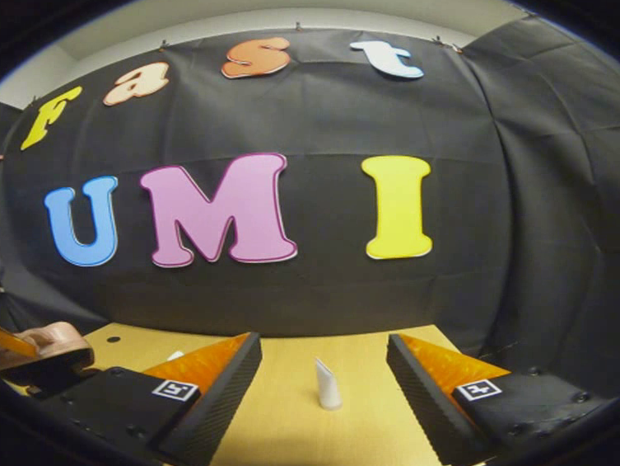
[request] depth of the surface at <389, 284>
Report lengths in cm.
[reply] 60.0 centimeters
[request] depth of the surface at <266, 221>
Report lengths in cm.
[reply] 55.6 centimeters
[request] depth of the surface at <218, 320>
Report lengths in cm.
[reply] 61.3 centimeters
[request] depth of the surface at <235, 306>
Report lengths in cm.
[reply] 60.2 centimeters
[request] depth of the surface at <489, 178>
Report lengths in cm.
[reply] 54.5 centimeters
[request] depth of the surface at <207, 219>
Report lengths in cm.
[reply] 54.7 centimeters
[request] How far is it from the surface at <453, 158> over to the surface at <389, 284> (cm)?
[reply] 41.5 centimeters
